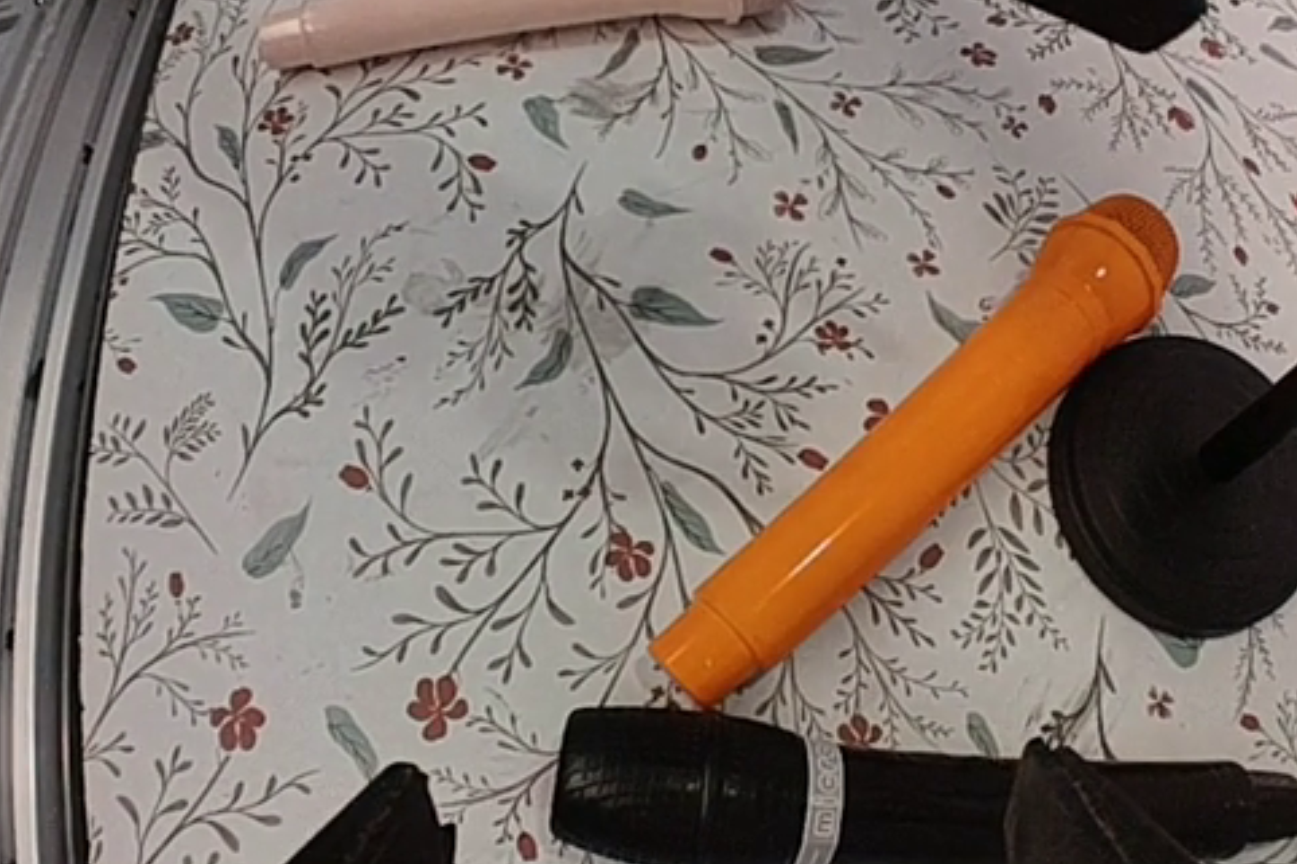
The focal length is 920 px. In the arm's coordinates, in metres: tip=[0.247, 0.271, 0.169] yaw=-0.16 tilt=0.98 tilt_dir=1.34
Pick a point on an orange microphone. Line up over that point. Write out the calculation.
Orange microphone: pixel (1093, 292)
Where the gripper would land: (675, 820)
Error right in the picture ~ 0.139 m
Error up in the picture ~ 0.156 m
Picture right, in the arm's axes = (cos(yaw), sin(yaw)) = (cos(-0.16), sin(-0.16)) = (0.987, -0.159)
Picture up, in the arm's axes = (-sin(yaw), cos(yaw)) = (0.159, 0.987)
Move = error right * picture right + error up * picture up = 0.139 * (0.987, -0.159) + 0.156 * (0.159, 0.987) = (0.162, 0.132) m
Target = tip + move = (0.247, 0.271) + (0.162, 0.132) = (0.409, 0.403) m
Distance to move = sqrt(0.162**2 + 0.132**2) = 0.209 m
Already lined up (within 0.02 m)? 0.209 >= 0.02, so no
